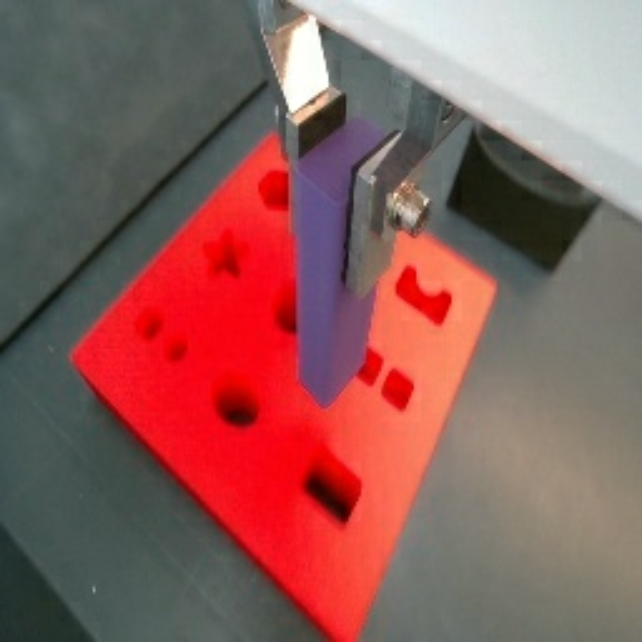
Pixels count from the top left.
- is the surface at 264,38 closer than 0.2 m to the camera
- yes
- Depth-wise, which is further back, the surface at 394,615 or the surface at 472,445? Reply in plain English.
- Of the pair the surface at 394,615 and the surface at 472,445, the one farther out is the surface at 472,445.
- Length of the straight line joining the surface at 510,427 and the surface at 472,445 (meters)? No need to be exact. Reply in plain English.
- The surface at 510,427 and the surface at 472,445 sit about 0.04 m from each other.
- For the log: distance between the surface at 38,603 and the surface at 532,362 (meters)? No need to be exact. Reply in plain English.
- The actual distance between the surface at 38,603 and the surface at 532,362 is close to 0.39 m.
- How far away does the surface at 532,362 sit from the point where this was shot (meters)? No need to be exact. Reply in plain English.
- The surface at 532,362 is at a depth of 0.35 m.
